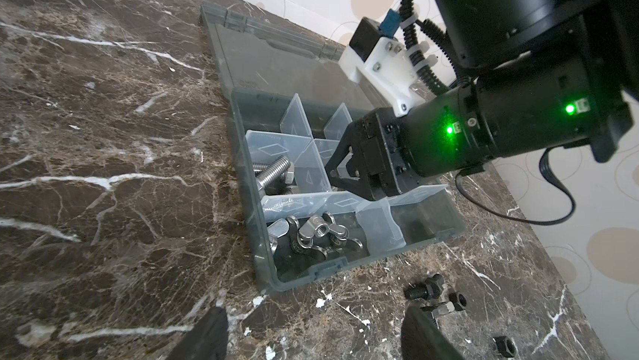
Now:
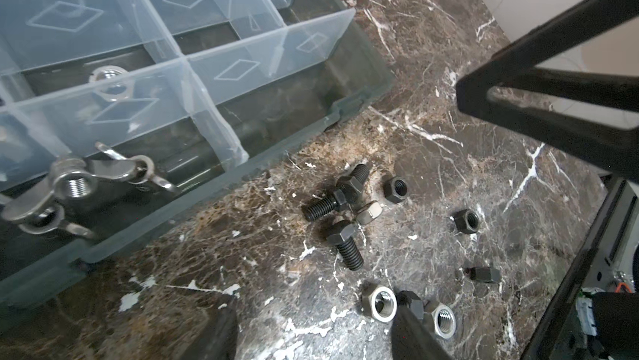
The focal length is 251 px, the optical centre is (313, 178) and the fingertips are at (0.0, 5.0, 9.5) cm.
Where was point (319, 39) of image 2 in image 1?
[424, 193]
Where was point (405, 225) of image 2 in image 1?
[463, 330]
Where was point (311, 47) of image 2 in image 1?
[418, 195]
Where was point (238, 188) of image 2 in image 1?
[372, 261]
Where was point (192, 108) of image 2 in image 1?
[362, 208]
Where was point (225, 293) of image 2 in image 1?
[362, 322]
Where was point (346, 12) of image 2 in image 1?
[443, 185]
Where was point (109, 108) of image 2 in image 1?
[345, 200]
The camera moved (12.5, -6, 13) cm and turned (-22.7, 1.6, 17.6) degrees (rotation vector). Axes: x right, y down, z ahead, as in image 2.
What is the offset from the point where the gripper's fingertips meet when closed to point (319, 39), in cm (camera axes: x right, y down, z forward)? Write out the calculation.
In image 1: (424, 193)
Lens distortion: small
With the camera's turn undone = (424, 193) rotated by (22.7, -1.6, -17.6) degrees = (408, 55)
Shift in x = 408 − 319 = 89 px
Pixels from centre = 408 − 313 = 95 px
Depth = (focal length × move right − pixels from centre × move ahead) / shift = (251 × 12.5 − 95 × 13) / 89 = (3137.5 − 1235) / 89 = 1902.5 / 89 = 21.4 cm
Right of the camera ≈ 0.6 cm
Down from the camera ≈ -11.2 cm
Offset = (right, down, depth) − fingertips = (0.6, -11.2, 21.4) − (0.0, 5.0, 9.5) = (0.6, -16.2, 11.9) cm
Between the fingers? no
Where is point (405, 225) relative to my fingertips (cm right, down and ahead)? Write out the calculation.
In image 1: (463, 330)
Lens distortion: small
With the camera's turn undone = (463, 330) rotated by (22.7, -1.6, -17.6) degrees = (459, 173)
Shift in x = 459 − 405 = 54 px
Pixels from centre = 459 − 313 = 146 px
Depth = (focal length × move right − pixels from centre × move ahead) / shift = (251 × 12.5 − 146 × 13) / 54 = (3137.5 − 1898) / 54 = 1239.5 / 54 = 23.0 cm
Right of the camera ≈ 8.5 cm
Down from the camera ≈ 4.1 cm
Offset = (right, down, depth) − fingertips = (8.5, 4.1, 23.0) − (0.0, 5.0, 9.5) = (8.5, -0.9, 13.5) cm
Between the fingers? no
